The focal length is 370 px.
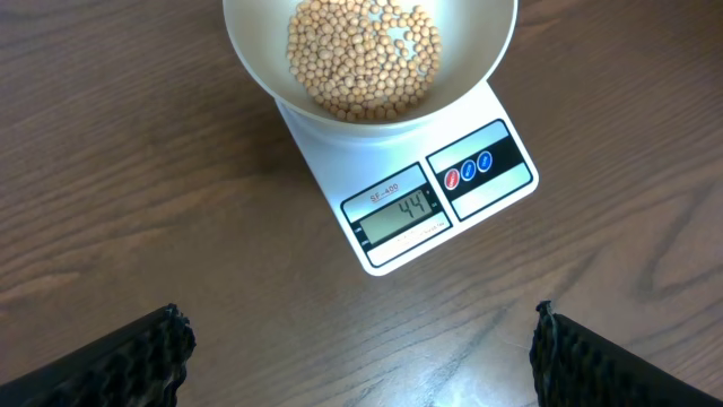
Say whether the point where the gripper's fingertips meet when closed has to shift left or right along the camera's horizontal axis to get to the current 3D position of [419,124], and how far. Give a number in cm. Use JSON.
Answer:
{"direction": "right", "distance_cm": 3.1}

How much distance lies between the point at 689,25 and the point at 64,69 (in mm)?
536

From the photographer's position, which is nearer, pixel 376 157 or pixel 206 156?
pixel 376 157

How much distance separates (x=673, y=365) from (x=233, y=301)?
1.093 ft

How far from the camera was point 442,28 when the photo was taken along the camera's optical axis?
10.44 inches

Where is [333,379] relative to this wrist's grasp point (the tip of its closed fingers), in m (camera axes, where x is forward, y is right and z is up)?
(0.174, -0.022, -0.095)

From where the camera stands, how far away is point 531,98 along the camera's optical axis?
0.303 meters

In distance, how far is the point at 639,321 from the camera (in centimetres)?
27.5

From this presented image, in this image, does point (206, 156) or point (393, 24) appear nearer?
point (393, 24)

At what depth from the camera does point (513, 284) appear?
0.917 feet

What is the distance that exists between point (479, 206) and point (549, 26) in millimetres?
176

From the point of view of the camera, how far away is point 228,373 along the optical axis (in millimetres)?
271

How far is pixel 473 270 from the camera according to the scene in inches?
11.08

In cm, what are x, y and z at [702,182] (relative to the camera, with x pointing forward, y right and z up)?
(29.2, 27.0, 1.7)

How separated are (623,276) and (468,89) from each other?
202 mm

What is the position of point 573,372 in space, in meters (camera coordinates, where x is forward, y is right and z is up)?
(0.082, 0.047, -0.038)

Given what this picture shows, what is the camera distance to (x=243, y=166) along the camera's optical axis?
0.967ft

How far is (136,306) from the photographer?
0.278 meters

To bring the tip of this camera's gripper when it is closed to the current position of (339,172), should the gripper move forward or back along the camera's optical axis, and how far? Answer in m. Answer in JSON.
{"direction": "forward", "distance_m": 0.177}

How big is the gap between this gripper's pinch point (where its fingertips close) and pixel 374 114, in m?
0.186

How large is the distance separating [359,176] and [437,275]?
9.6cm

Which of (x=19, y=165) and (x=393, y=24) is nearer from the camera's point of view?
(x=393, y=24)

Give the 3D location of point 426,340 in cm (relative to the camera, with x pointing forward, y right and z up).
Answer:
(27.4, 4.6, -10.2)

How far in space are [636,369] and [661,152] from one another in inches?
12.12

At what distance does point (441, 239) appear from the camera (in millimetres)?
272
